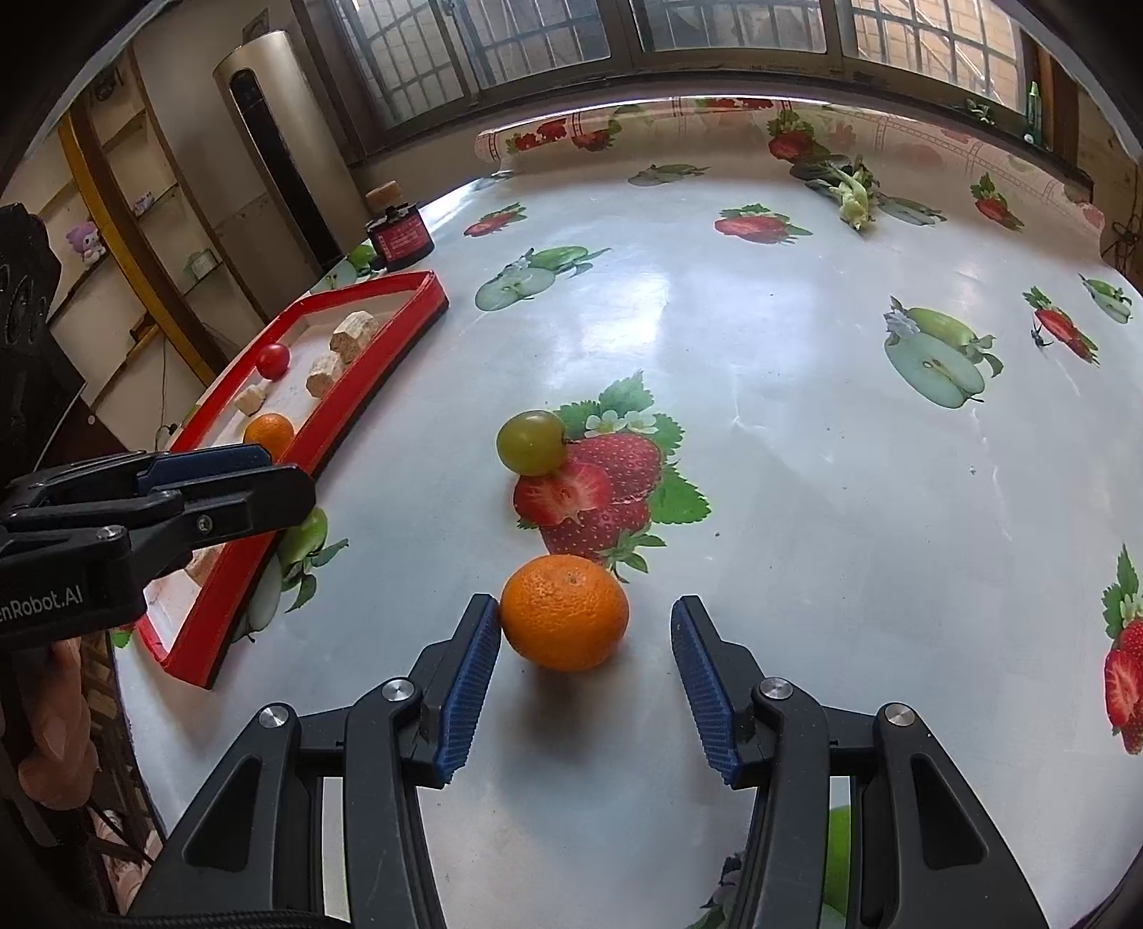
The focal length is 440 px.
Q: the green tomato seen at (529, 443), width
Options: 2.7 centimetres | 1.4 centimetres
A: 2.7 centimetres
Q: the orange seen at (565, 611) how wide
Options: 3.5 centimetres | 9.7 centimetres | 5.9 centimetres
A: 3.5 centimetres
Q: Camera distance of the red-rimmed tray?
Options: 56.9 centimetres | 93.8 centimetres | 154.8 centimetres | 34.5 centimetres
A: 34.5 centimetres
